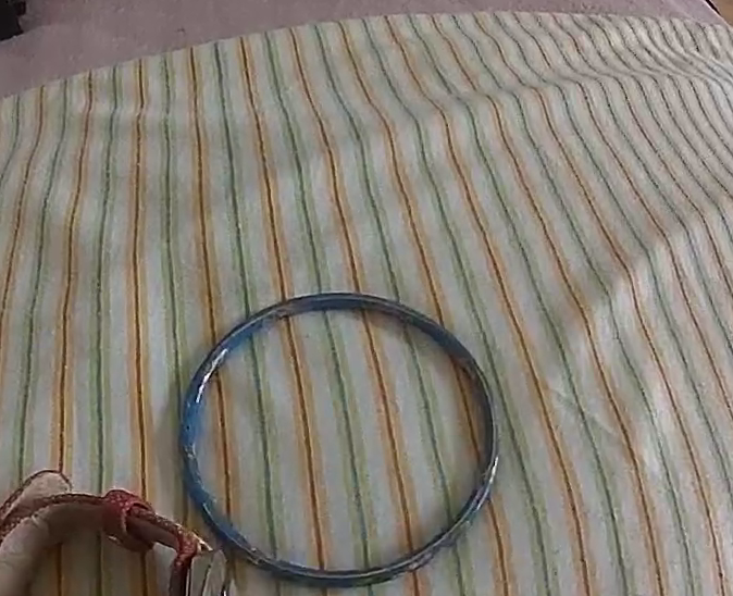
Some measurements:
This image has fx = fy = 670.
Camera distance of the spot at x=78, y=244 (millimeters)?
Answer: Depth: 174 millimeters.
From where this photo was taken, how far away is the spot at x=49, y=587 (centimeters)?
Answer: 11.8 centimeters.
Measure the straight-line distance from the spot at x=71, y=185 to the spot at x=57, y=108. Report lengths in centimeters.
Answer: 4.8 centimeters
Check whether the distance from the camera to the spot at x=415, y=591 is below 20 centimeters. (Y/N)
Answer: Y
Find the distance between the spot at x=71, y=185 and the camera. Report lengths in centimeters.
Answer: Roughly 19.0 centimeters from the viewpoint.
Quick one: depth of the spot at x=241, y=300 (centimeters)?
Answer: Roughly 16.4 centimeters.
